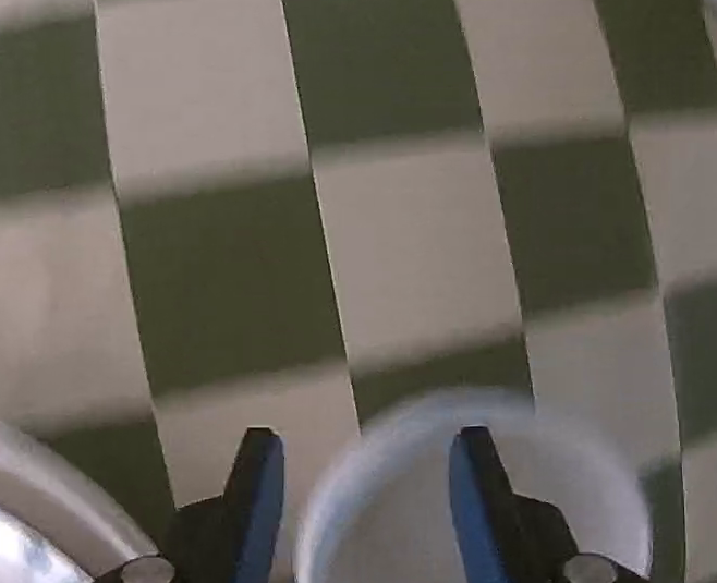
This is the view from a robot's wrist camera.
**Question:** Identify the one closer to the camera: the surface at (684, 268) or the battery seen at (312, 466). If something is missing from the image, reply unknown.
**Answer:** unknown

